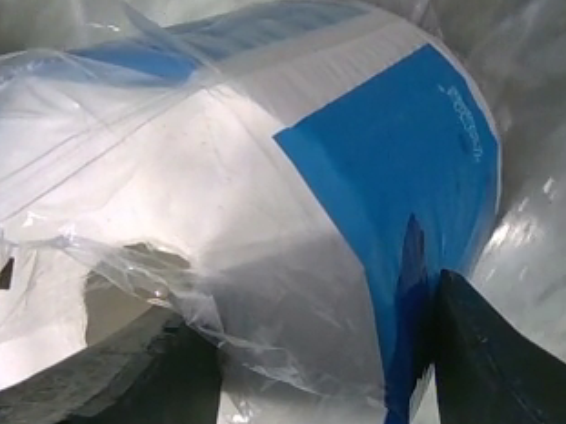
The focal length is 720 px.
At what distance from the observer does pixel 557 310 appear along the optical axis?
22.2 centimetres

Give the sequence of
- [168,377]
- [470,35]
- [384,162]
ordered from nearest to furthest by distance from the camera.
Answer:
1. [168,377]
2. [384,162]
3. [470,35]

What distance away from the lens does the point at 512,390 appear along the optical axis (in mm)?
82

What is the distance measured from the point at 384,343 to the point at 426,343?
0.70 inches

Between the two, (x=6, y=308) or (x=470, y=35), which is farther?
(x=470, y=35)

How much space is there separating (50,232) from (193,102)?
3.4 cm

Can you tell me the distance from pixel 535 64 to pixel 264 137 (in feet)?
0.383

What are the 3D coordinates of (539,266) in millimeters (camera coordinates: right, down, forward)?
(81, 17, 219)

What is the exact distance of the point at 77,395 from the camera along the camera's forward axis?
0.280 ft

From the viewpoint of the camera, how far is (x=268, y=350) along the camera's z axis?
12.4cm

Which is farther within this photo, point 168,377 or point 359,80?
point 359,80

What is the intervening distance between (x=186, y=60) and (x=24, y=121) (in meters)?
0.029

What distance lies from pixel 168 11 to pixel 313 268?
0.158 metres

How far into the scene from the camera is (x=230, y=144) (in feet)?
0.381

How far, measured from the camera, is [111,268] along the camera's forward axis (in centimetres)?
12.5

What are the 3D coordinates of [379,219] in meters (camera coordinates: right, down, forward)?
(0.016, 0.001, 0.121)

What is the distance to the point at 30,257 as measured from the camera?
13.6 centimetres

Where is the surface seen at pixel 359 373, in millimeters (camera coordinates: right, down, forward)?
(13, 28, 124)

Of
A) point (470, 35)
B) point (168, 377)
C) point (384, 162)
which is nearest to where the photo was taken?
point (168, 377)

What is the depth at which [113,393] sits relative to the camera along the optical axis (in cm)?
8.6

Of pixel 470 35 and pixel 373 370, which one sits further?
pixel 470 35

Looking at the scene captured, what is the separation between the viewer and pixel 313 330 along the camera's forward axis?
12.2 cm

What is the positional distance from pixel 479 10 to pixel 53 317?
0.140m
